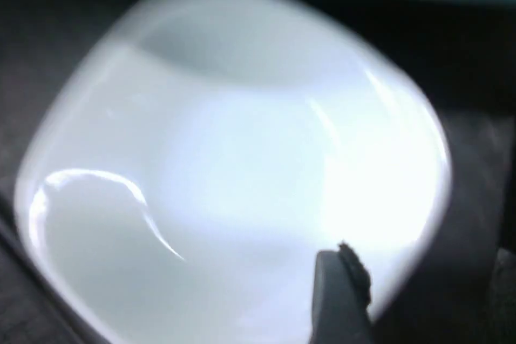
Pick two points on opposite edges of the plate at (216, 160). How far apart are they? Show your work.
Actual size ≈ 15.1 cm
Edge pixels: (72, 75), (389, 299)
Apparent size = √((389 - 72)² + (299 - 75)²) = 388 px
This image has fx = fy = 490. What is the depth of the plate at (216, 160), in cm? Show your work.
Depth = focal length · actual size / apparent size = 490 · 15.1 / 388 = 19.1 cm
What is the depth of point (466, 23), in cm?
16.8
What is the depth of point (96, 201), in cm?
19.0
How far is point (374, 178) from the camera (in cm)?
17.3
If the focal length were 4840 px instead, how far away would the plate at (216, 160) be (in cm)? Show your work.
Depth = focal length · actual size / apparent size = 4840 · 15.1 / 388 = 188.4 cm
